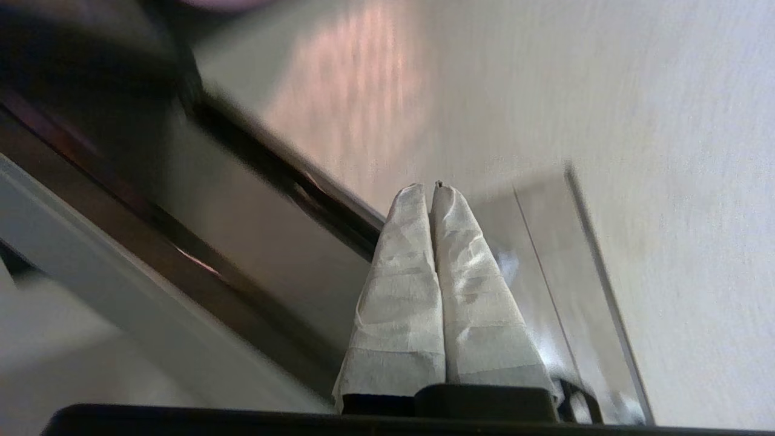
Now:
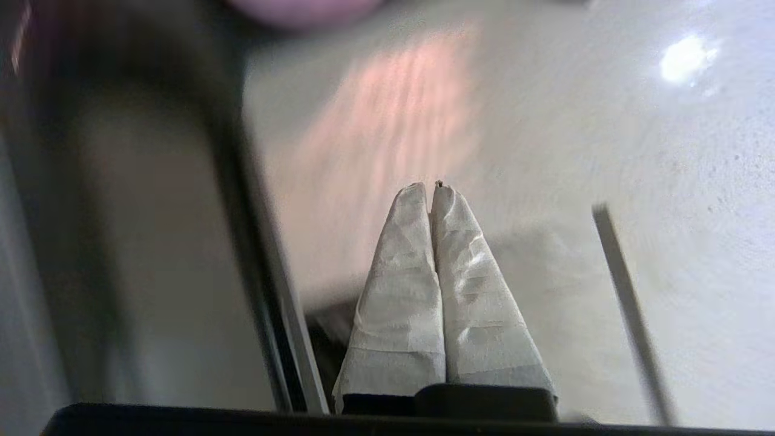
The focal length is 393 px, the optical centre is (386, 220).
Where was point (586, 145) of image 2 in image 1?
[549, 104]
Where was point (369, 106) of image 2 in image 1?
[325, 77]
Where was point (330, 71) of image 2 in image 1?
[285, 43]
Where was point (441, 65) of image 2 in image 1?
[393, 28]
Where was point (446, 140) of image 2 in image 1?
[401, 106]
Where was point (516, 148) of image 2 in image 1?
[472, 110]
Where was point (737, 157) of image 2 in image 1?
[729, 108]
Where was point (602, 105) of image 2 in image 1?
[568, 58]
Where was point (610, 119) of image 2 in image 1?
[576, 73]
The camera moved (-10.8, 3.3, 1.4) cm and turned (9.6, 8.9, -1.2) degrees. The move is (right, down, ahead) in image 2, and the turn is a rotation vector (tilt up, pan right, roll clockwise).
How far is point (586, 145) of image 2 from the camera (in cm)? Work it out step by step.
Same point in image 1: (549, 104)
Lens distortion: small
With the camera's turn undone = (549, 104) rotated by (-9.6, -8.9, 1.2) degrees = (479, 179)
Shift in x = 479 - 586 = -107 px
Pixels from centre = 479 - 386 = 93 px
Depth = (focal length * move right - pixels from centre * move ahead) / shift = (393 * (-10.8) - 93 * 1.4) / (-107) = (-4244.4 - 130.2) / (-107) = -4374.6 / (-107) = 40.9 cm
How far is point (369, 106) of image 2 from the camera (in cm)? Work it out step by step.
Same point in image 1: (325, 77)
Lens distortion: small
With the camera's turn undone = (325, 77) rotated by (-9.6, -8.9, 1.2) degrees = (267, 142)
Shift in x = 267 - 369 = -102 px
Pixels from centre = 267 - 386 = -119 px
Depth = (focal length * move right - pixels from centre * move ahead) / shift = (393 * (-10.8) - (-119) * 1.4) / (-102) = (-4244.4 - (-166.6)) / (-102) = -4077.8 / (-102) = 40.0 cm
